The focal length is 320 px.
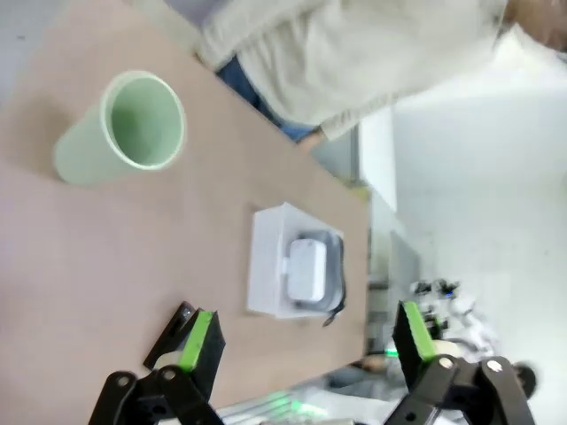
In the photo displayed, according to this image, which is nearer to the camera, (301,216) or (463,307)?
(301,216)

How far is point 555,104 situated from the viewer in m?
1.924

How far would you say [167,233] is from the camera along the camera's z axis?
44.8cm

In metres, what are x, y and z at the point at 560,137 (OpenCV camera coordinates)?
(2.604, -0.868, 2.207)

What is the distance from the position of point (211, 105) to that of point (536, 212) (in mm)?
3756

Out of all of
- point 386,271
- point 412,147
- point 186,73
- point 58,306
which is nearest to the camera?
point 58,306

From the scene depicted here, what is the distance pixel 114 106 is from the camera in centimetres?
27.8

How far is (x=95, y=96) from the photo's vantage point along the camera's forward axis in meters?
0.342

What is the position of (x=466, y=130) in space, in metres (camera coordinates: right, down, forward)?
(1.681, -0.926, 2.640)

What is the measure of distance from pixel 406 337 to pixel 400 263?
2148mm

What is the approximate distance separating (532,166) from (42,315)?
3842 mm

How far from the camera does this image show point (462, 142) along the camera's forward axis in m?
2.795

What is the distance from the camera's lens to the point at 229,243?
562 mm

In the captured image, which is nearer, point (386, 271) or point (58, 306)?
point (58, 306)

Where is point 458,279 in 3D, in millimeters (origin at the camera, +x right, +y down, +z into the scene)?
(1938, 593, 3307)

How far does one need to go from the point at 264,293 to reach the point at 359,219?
26.62 inches

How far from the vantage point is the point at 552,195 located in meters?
2.782

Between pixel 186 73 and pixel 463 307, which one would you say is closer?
pixel 186 73

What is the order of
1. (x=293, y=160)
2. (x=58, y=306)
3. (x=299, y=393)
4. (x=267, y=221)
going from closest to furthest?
1. (x=58, y=306)
2. (x=267, y=221)
3. (x=293, y=160)
4. (x=299, y=393)

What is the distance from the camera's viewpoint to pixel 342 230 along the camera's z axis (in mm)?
1009

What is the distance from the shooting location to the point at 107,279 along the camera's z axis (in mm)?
359

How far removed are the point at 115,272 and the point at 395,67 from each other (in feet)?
2.100

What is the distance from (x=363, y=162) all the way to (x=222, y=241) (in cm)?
92.8
